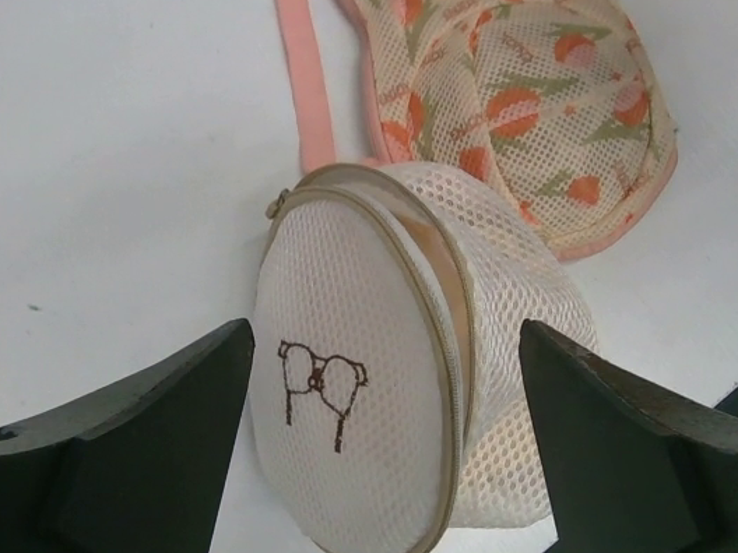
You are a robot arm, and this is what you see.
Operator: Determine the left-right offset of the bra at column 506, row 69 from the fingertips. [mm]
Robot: Roughly 65 mm to the right.
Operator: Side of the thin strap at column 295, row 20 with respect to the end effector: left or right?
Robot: Left for the thin strap at column 295, row 20.
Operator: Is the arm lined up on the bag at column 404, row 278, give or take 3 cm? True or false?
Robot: True
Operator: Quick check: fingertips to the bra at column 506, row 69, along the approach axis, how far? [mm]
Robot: Approx. 194 mm.
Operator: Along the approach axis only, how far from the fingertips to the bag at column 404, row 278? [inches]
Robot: Approximately 1.3 in.
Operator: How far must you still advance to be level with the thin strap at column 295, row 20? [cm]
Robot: 25.8 cm ahead.
